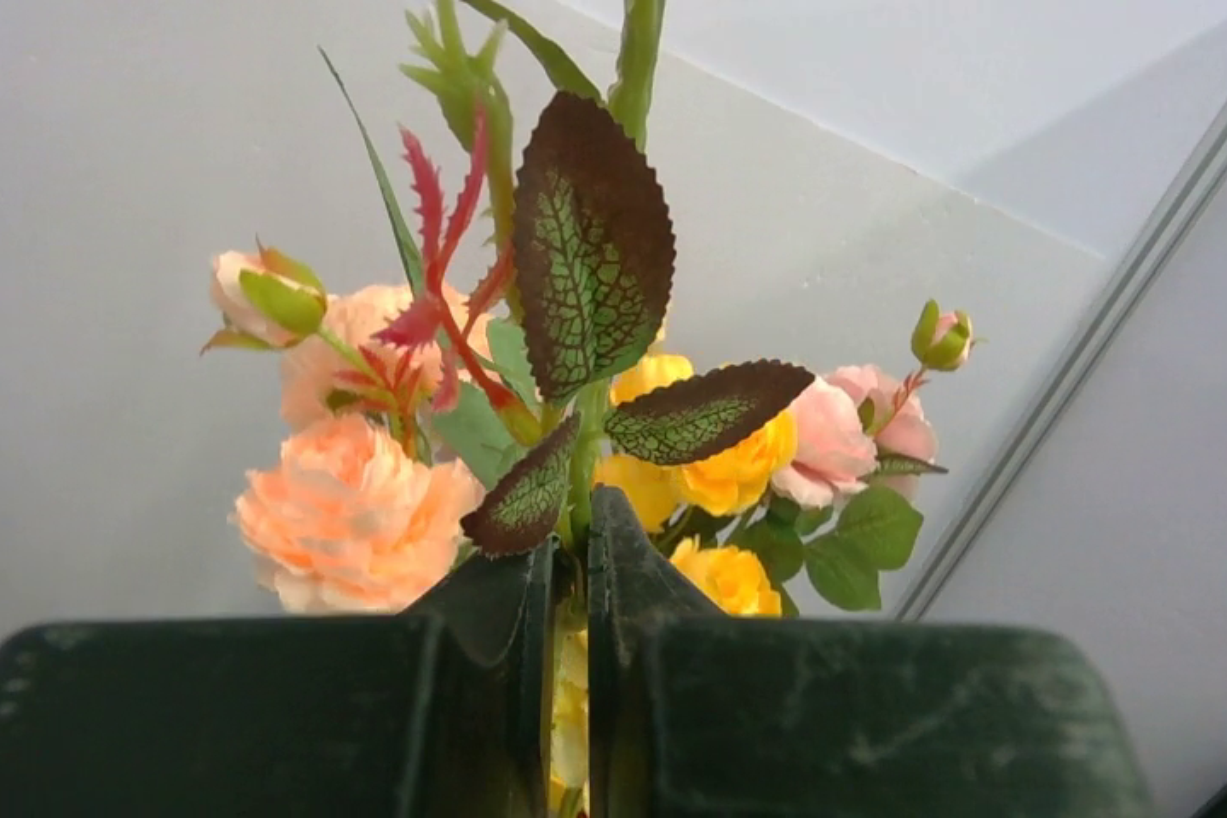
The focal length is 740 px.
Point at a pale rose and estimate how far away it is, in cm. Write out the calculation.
Location: (834, 460)
Opposite edges: (815, 506), (845, 393)
Span in pixels = √((845 - 815)² + (506 - 393)²) = 117 px
Real span ≈ 5.1 cm
Depth = focal length · real span / span in pixels = 740 · 5.1 / 117 = 32.3 cm
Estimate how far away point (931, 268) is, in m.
0.718
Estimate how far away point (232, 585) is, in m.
0.570
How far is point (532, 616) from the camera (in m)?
0.088
